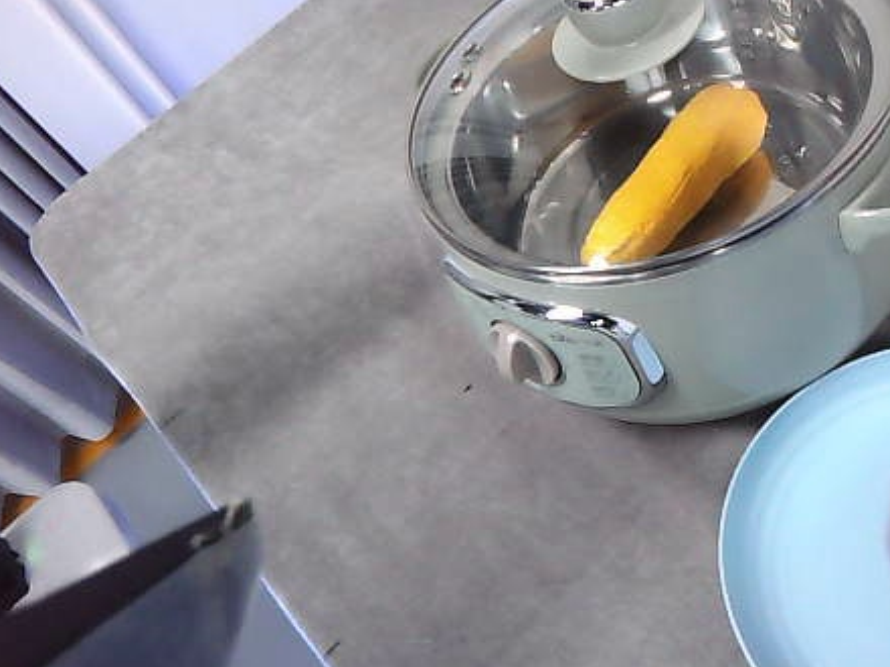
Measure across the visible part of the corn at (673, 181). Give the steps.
Physical span: about 4.1 cm
Edge pixels: (645, 154), (702, 209)
Span in the image = sqrt((702 - 645)^2 + (209 - 154)^2) = 79 px
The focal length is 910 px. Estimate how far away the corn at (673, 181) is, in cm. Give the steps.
Distance from the camera = focal length * physical span / span in the image = 910 * 4.1 / 79 = 47.2 cm
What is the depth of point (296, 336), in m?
0.603
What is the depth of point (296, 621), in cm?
47.8
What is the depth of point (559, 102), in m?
0.506
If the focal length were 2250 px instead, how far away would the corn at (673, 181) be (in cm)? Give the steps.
Distance from the camera = focal length * physical span / span in the image = 2250 * 4.1 / 79 = 116.8 cm
